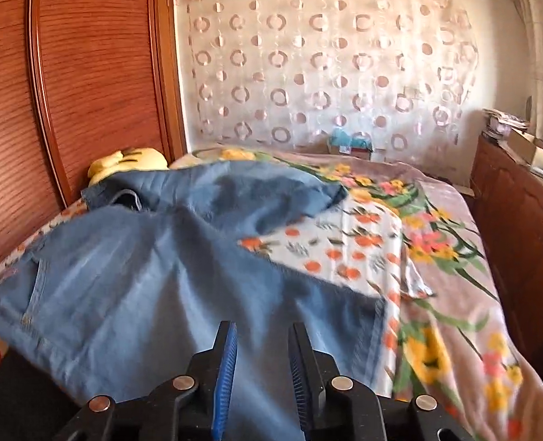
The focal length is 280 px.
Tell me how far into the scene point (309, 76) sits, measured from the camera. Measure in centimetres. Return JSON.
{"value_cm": 191}

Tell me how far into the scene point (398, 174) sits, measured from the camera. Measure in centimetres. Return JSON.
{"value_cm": 129}

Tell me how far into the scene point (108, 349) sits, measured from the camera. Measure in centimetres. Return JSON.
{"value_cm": 20}

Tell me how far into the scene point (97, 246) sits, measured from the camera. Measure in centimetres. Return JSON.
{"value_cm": 31}

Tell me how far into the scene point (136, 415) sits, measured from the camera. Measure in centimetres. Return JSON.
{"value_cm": 6}

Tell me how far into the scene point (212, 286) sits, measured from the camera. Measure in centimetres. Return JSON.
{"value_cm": 27}

